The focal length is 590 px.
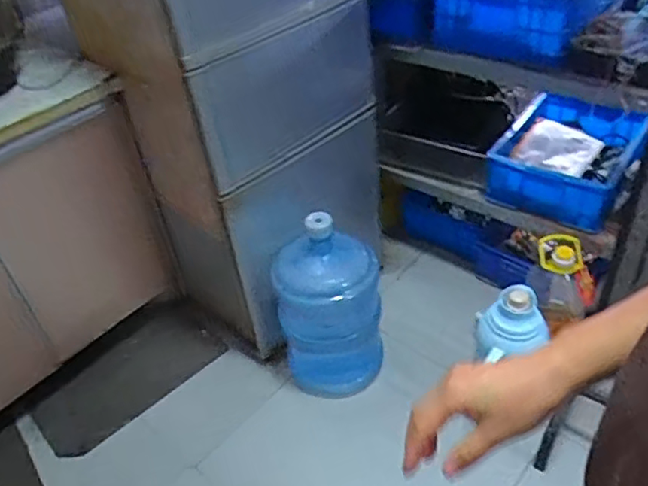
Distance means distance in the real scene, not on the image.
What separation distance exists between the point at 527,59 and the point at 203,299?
1.059 metres

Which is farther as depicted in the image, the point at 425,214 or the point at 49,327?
the point at 425,214

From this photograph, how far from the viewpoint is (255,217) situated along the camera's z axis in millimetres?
1434

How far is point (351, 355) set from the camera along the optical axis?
4.676ft

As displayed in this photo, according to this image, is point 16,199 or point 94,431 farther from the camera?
point 94,431

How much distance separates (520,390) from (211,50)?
2.830 ft

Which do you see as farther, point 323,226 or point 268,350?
point 268,350

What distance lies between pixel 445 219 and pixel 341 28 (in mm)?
723

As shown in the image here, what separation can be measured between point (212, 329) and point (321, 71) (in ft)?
2.567

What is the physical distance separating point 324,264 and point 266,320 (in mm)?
324

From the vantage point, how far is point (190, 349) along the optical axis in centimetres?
159.8

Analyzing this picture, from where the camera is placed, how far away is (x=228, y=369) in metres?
1.532

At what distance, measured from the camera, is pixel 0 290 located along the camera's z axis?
144.5 centimetres

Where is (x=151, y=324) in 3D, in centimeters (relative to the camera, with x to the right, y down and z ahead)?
(-47.7, 22.6, 165.1)

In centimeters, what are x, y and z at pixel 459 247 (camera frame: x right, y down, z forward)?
(41.1, 1.3, 179.4)

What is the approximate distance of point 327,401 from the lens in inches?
57.54

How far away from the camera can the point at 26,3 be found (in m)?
1.382

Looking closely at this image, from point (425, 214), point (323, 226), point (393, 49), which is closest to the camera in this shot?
point (323, 226)

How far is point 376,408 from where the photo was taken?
4.760 feet

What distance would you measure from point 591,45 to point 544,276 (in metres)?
0.514

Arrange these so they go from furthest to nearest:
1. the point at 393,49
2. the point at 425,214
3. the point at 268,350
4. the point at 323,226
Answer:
the point at 425,214, the point at 268,350, the point at 393,49, the point at 323,226

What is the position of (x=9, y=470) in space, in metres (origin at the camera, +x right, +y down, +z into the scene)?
(-0.749, 0.542, 1.425)

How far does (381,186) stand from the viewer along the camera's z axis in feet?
5.964
